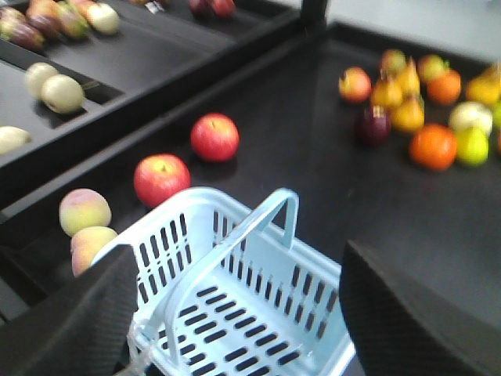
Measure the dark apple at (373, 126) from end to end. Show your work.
True size ~ 7.0 cm
Edges: (355, 126), (390, 126)
Size in the image = 390 - 355 = 35 px
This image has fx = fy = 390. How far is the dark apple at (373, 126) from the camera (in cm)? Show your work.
Depth = focal length * true size / size in the image = 390 * 7.0 / 35 = 78.0 cm
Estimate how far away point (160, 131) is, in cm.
78.3
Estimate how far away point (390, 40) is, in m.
1.18
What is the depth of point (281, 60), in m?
1.06
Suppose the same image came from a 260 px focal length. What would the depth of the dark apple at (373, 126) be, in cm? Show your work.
Depth = focal length * true size / size in the image = 260 * 7.0 / 35 = 52.0 cm
